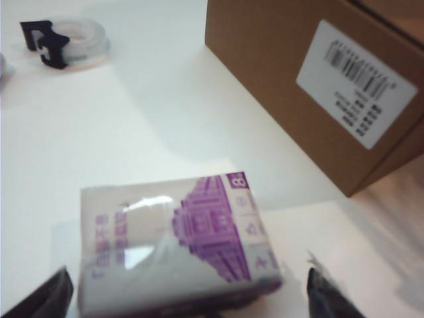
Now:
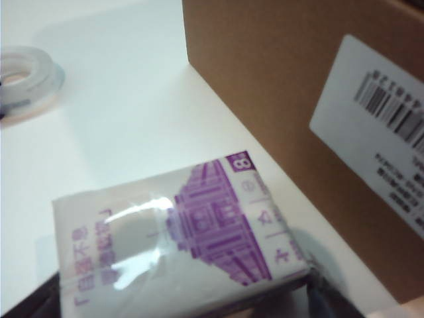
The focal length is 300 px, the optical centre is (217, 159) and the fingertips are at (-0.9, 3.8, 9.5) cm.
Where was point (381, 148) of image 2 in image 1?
[338, 88]
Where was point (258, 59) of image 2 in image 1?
[263, 38]
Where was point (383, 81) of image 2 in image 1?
[340, 46]
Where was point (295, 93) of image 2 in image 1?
[288, 59]
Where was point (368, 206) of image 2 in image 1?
[330, 129]
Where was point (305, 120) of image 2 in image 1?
[294, 78]
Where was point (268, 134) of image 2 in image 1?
[267, 92]
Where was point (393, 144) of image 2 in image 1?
[345, 83]
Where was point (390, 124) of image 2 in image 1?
[343, 71]
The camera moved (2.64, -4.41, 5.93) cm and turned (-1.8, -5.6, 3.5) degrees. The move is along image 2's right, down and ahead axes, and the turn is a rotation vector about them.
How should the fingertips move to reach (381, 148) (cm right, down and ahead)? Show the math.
Same point in image 1: (338, 88)
Lens distortion: small
Without the rotation = (338, 88) rotated by (1.8, 5.6, -3.5) degrees = (370, 66)
Disparity in y = 66 - 148 = -82 px
Pixels from centre = 66 - 159 = -93 px
Depth = (focal length * move down - pixels from centre * move ahead) / disparity = (300 * (-4.41) - (-93) * 5.93) / (-82) = (-1323 - (-551.49)) / (-82) = -771.51 / (-82) = 9.4 cm
Right of the camera = (x - centre x) * depth / focal length = (381 - 217) * 9.4 / 300 = 5.1 cm
Down from the camera = (y - centre y) * depth / focal length = (148 - 159) * 9.4 / 300 = -0.3 cm
From the fingertips = (right, down, depth) - fingertips = (5.1, -0.3, 9.4) - (-0.9, 3.8, 9.5) = (6.0, -4.1, -0.1) cm
Would closing now pinch that exact spot? no
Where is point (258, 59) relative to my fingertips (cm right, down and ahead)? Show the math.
Same point in image 1: (263, 38)
Lens distortion: small
Without the rotation = (263, 38) rotated by (1.8, 5.6, -3.5) degrees = (286, 21)
Disparity in y = 21 - 59 = -38 px
Pixels from centre = 21 - 159 = -138 px
Depth = (focal length * move down - pixels from centre * move ahead) / disparity = (300 * (-4.41) - (-138) * 5.93) / (-38) = (-1323 - (-818.34)) / (-38) = -504.66 / (-38) = 13.3 cm
Right of the camera = (x - centre x) * depth / focal length = (258 - 217) * 13.3 / 300 = 1.8 cm
Down from the camera = (y - centre y) * depth / focal length = (59 - 159) * 13.3 / 300 = -4.4 cm
From the fingertips = (right, down, depth) - fingertips = (1.8, -4.4, 13.3) - (-0.9, 3.8, 9.5) = (2.7, -8.2, 3.8) cm
Would closing now pinch that exact spot? no
